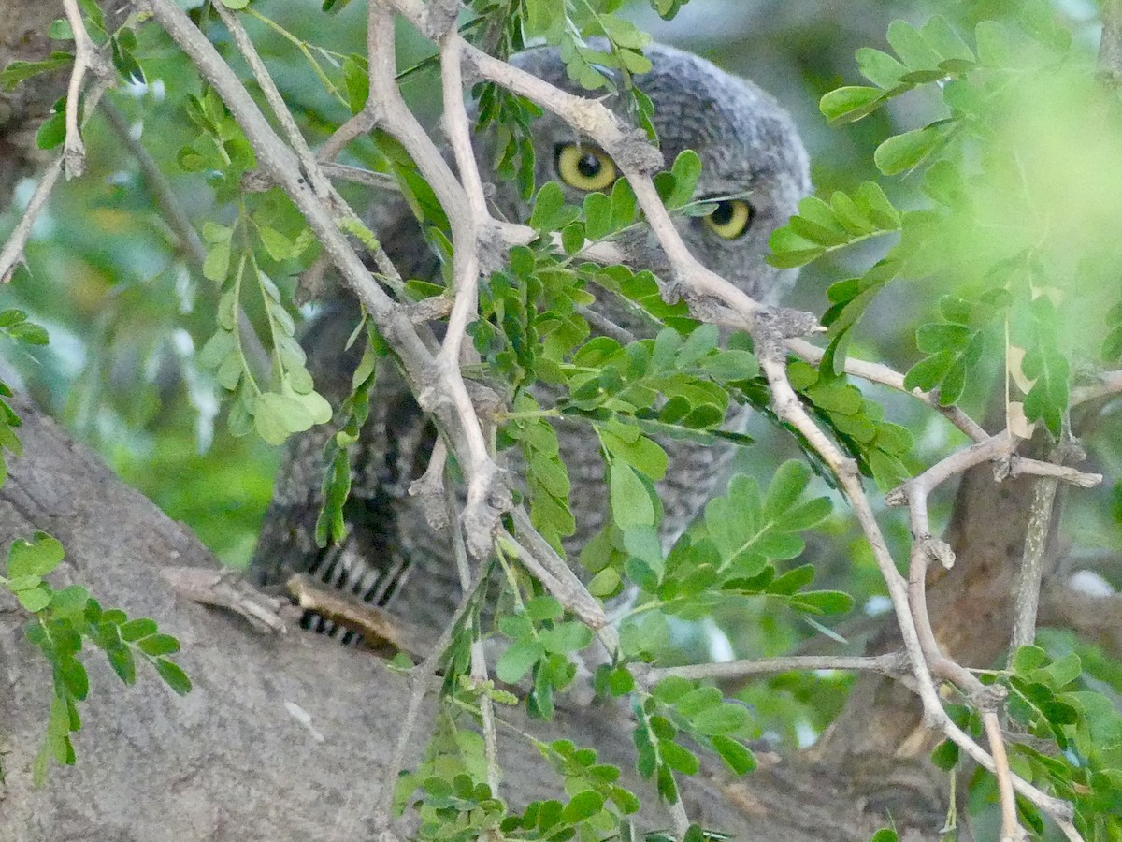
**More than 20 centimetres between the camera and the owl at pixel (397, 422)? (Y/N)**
Y

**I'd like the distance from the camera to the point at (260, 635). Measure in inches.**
about 13.0 inches

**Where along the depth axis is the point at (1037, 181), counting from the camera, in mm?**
about 253 millimetres

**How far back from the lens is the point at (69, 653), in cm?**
about 27.3 centimetres

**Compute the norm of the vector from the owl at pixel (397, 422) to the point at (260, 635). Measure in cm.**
about 8.3 centimetres

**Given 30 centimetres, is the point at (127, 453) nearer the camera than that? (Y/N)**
N

